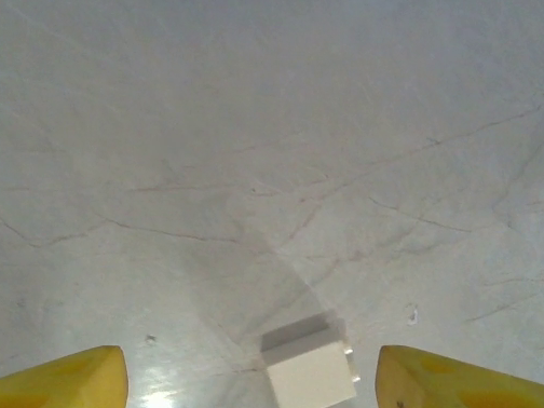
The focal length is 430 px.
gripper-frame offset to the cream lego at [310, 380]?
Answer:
right 3.0 centimeters, down 9.1 centimeters, forward 7.8 centimeters
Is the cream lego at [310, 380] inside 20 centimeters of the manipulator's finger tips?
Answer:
yes
